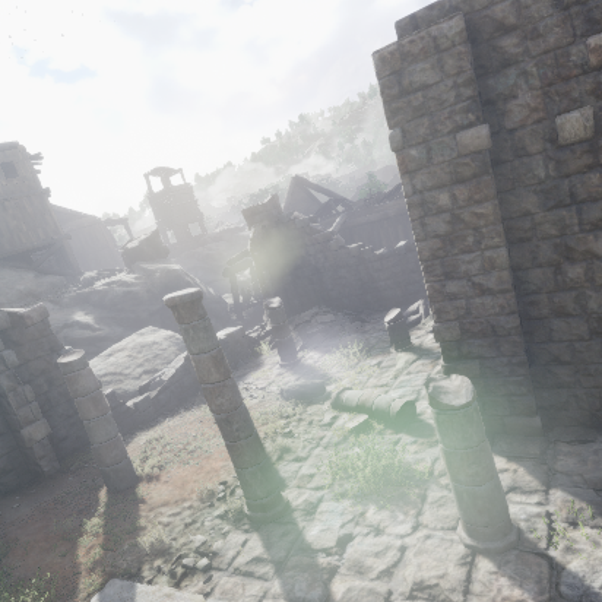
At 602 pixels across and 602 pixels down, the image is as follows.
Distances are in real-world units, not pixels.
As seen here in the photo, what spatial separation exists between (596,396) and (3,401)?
11.3 meters

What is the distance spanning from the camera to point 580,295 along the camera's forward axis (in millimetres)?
7218

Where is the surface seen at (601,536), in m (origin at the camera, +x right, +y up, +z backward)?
(3.54, -2.80, -5.67)

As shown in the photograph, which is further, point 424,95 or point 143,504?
point 143,504

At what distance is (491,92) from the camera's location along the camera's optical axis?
22.6 ft

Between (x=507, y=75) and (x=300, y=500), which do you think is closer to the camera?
(x=507, y=75)

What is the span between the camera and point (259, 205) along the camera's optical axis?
65.7ft

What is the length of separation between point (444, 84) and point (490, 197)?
1.74 metres

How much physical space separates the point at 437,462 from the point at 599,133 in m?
5.42

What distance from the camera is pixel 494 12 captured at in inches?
259

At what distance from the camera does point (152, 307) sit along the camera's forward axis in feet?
75.2

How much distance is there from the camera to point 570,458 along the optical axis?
717cm

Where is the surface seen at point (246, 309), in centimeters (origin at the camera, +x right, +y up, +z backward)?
(-316, -48, -2645)

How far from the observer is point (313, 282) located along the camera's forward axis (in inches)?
797

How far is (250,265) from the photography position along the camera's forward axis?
94.0 feet

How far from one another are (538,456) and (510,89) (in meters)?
5.47

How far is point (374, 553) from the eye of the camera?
6301 mm

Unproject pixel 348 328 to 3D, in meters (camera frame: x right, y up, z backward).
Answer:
(1.73, -1.02, -17.47)

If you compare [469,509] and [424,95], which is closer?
[469,509]

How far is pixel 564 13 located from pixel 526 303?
398 centimetres

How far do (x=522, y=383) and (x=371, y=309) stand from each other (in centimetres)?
1179

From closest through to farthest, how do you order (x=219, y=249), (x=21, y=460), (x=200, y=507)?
1. (x=200, y=507)
2. (x=21, y=460)
3. (x=219, y=249)

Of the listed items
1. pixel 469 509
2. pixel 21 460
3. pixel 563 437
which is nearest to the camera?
pixel 469 509
